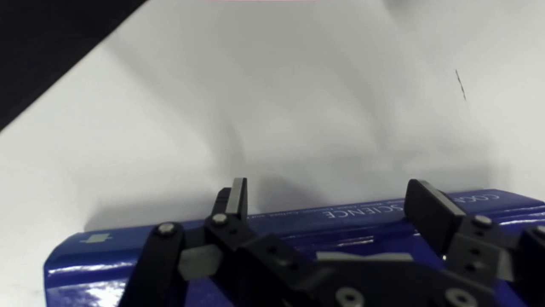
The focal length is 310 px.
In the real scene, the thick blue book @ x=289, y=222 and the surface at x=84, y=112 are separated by 0.127 m, point to point.
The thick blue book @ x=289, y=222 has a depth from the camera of 0.168 m.
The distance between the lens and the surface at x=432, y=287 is 0.086 m.
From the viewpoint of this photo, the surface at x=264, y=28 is 0.190 m away.
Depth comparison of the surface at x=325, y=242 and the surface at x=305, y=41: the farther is the surface at x=305, y=41.
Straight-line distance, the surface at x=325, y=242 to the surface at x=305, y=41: 0.123 m.
